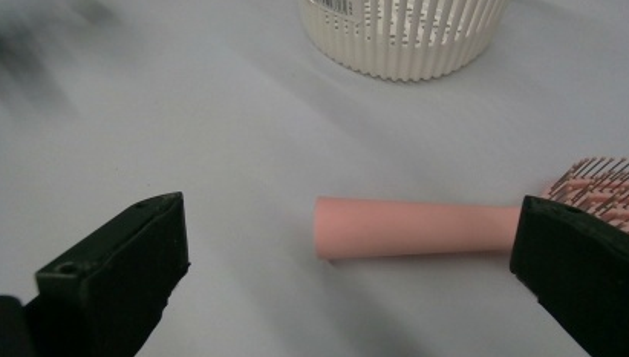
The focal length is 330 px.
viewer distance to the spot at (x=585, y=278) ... 6.9 cm
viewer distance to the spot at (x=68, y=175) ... 22.1 cm
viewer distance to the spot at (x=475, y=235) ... 15.0 cm
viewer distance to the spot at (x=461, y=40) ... 20.0 cm
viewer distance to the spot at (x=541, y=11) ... 25.4 cm
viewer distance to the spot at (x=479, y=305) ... 15.1 cm
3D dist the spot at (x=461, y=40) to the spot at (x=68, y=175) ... 26.8 cm
